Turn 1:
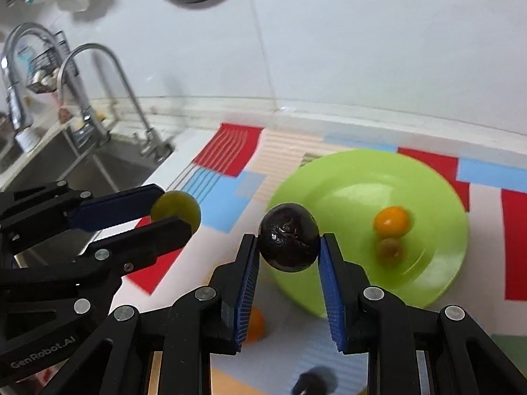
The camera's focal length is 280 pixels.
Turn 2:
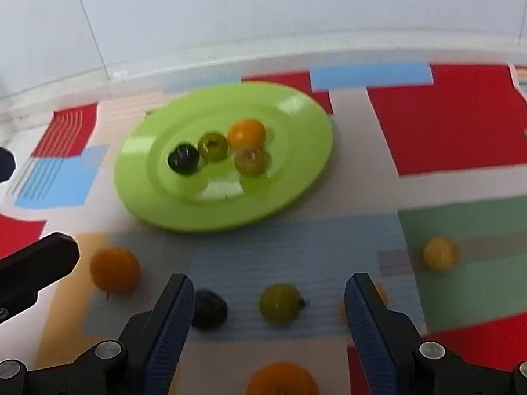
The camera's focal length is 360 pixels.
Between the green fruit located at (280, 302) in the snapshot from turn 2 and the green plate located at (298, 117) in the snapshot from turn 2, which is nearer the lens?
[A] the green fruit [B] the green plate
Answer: A
